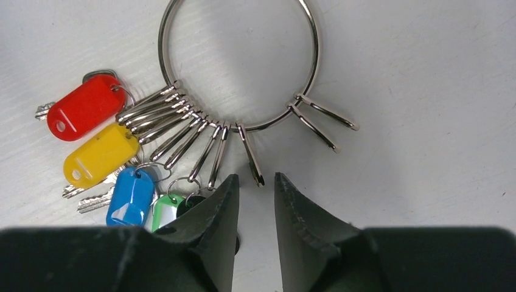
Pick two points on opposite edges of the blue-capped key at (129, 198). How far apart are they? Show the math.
Real size ≈ 2.2 cm
Edges: (113, 194), (150, 204)
Size in pixels = √((150 - 113)² + (204 - 194)²) = 38 px
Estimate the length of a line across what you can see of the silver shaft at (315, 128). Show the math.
Real size ≈ 3.9 cm
Edges: (287, 103), (339, 151)
Size in pixels = √((339 - 287)² + (151 - 103)²) = 71 px
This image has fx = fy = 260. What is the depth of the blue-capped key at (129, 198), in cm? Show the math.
Distance = focal length · real size / size in pixels = 260 · 2.2 / 38 = 15.1 cm
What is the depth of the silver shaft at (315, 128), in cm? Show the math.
Distance = focal length · real size / size in pixels = 260 · 3.9 / 71 = 14.3 cm
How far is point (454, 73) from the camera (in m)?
0.138
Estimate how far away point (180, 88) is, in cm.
14.3
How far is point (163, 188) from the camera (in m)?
0.156
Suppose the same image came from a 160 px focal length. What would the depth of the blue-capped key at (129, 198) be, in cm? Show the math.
Distance = focal length · real size / size in pixels = 160 · 2.2 / 38 = 9.3 cm
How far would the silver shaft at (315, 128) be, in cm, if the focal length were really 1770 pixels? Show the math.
Distance = focal length · real size / size in pixels = 1770 · 3.9 / 71 = 97.2 cm
